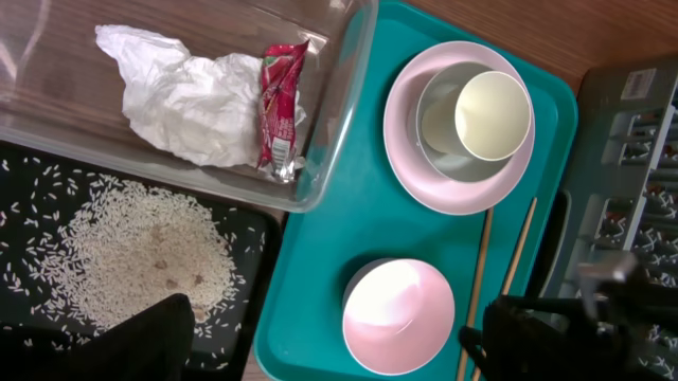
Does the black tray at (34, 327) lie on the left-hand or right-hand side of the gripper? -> left
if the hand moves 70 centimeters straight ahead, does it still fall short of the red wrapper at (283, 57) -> no
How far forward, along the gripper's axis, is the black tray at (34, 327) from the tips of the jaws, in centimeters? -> 15.0 centimeters
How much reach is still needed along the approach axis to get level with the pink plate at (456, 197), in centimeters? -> 27.9 centimeters
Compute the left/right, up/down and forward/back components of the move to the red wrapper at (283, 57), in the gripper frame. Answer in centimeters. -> 5.4 centimeters left / 4.2 centimeters up / 27.4 centimeters forward
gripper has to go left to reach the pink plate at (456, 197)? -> no
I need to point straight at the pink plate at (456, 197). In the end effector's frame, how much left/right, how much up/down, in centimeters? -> 13.2 centimeters right / 10.8 centimeters down
